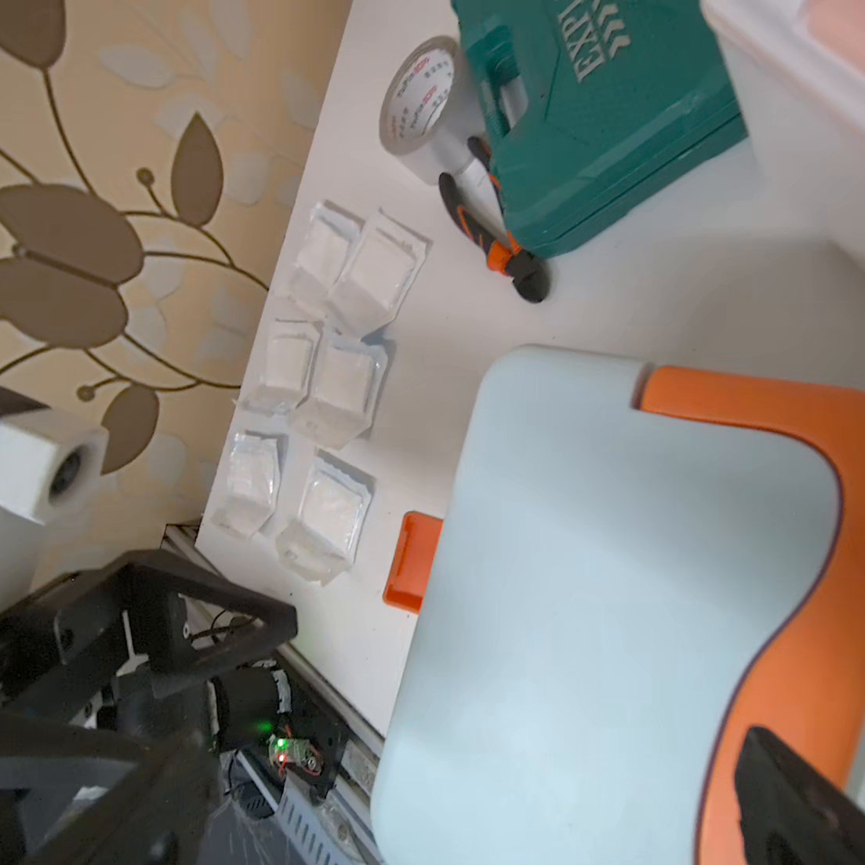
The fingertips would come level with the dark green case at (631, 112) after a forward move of 29.7 cm.
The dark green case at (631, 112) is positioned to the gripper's right.
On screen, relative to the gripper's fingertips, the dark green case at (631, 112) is higher.
